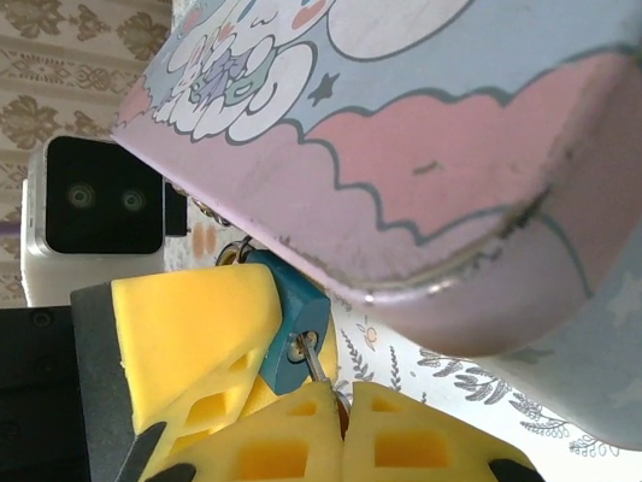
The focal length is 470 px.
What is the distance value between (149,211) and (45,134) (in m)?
0.544

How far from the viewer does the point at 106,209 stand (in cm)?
17.1

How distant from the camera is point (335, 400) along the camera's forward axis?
0.082 metres

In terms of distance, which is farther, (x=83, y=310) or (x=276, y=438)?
(x=83, y=310)

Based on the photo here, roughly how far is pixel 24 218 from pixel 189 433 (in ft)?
0.374

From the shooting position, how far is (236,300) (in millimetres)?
102

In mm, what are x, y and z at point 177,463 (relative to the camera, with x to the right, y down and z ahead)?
(-19, 30, 65)

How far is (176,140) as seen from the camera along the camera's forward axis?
0.342 feet

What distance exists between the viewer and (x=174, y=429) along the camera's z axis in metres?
0.101

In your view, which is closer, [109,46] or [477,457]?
[477,457]

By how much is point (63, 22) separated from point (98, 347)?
66.0 centimetres

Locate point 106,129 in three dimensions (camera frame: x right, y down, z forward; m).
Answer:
(-0.298, -0.155, 0.656)

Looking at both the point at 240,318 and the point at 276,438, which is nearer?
the point at 276,438

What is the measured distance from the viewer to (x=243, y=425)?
0.245 feet

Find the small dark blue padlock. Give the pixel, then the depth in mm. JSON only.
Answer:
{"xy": [296, 316], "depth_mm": 101}

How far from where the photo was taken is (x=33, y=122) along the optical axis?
24.03 inches

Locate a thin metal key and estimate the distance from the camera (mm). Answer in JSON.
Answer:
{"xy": [310, 363], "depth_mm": 109}

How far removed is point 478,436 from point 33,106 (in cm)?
70.0

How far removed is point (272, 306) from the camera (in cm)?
10.1
